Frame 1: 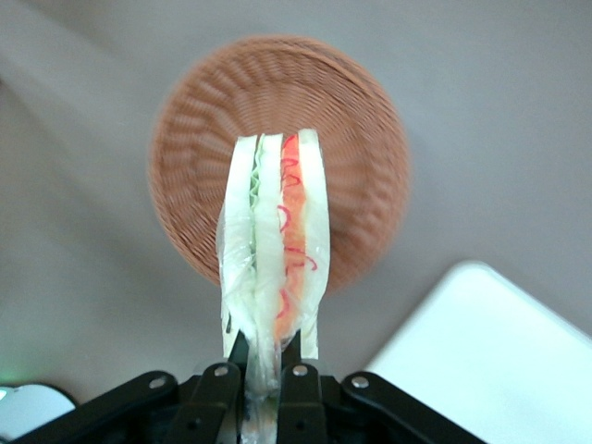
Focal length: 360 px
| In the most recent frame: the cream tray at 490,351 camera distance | 0.457 m |
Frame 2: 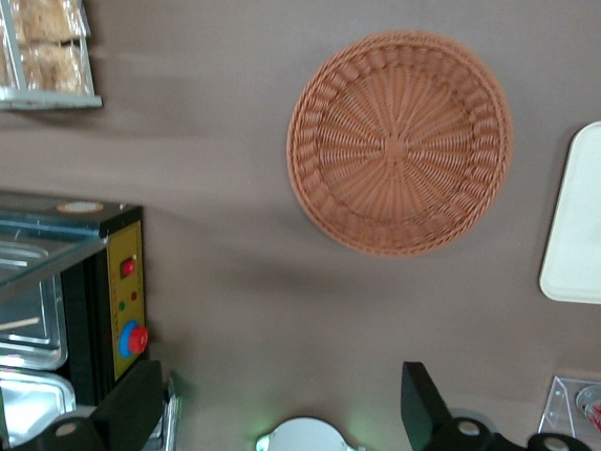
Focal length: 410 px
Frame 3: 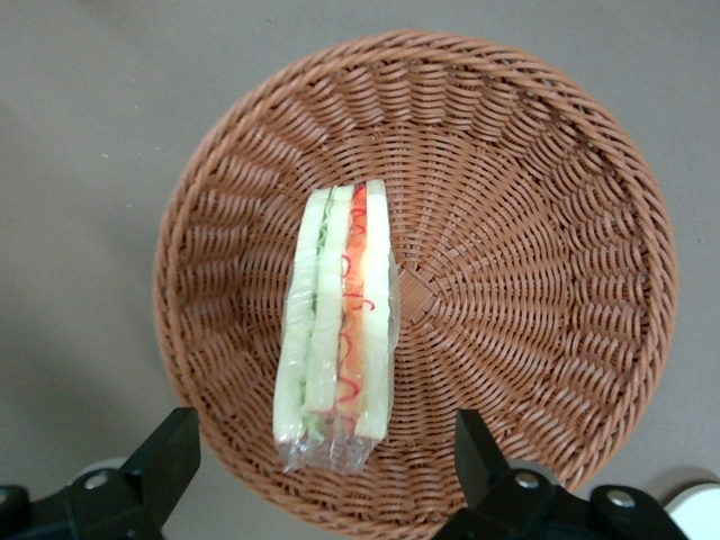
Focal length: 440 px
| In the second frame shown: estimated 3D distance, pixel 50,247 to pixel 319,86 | 0.398 m |
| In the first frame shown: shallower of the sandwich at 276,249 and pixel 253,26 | the sandwich at 276,249 |
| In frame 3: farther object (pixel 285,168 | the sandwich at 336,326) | pixel 285,168 |
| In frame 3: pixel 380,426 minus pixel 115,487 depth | 0.077 m |
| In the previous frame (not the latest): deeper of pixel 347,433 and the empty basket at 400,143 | pixel 347,433 |
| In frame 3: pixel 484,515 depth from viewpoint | 0.086 m |
